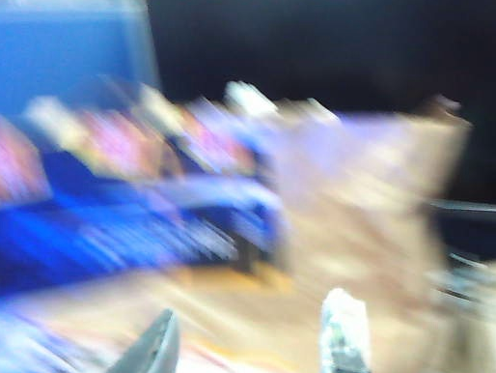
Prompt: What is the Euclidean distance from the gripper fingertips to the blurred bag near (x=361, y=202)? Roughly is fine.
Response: 30 cm

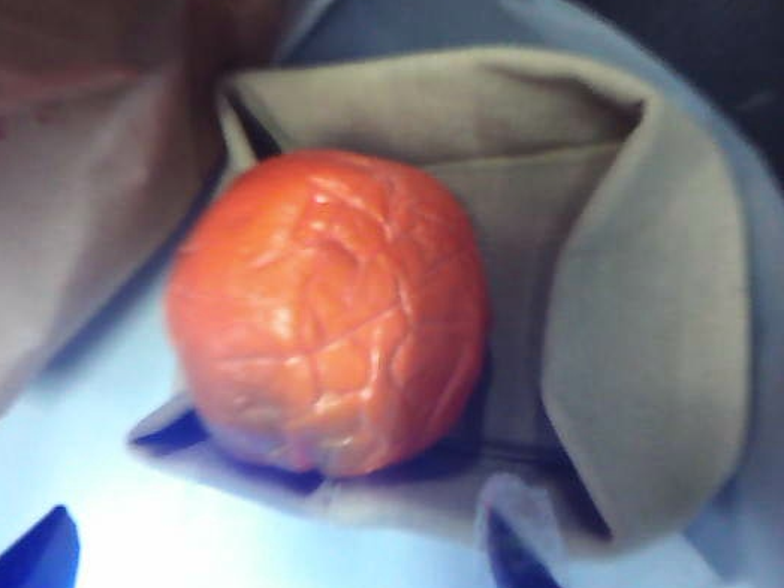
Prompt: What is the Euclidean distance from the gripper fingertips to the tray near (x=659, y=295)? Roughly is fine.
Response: 10 cm

